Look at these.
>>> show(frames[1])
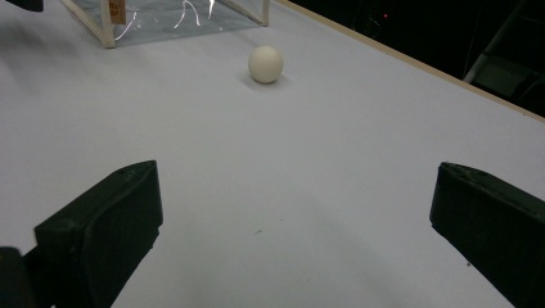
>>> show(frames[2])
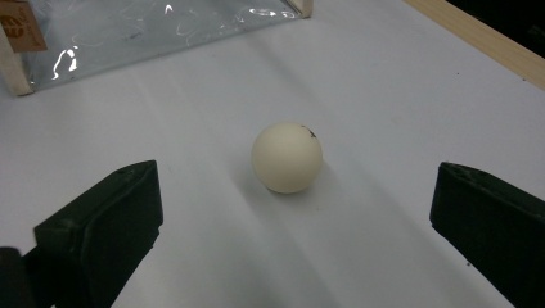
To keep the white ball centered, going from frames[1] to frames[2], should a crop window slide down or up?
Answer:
Down.
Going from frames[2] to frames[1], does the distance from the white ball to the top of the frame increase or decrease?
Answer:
Decrease.
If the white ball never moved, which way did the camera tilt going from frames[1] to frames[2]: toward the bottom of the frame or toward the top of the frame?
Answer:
Toward the top of the frame.
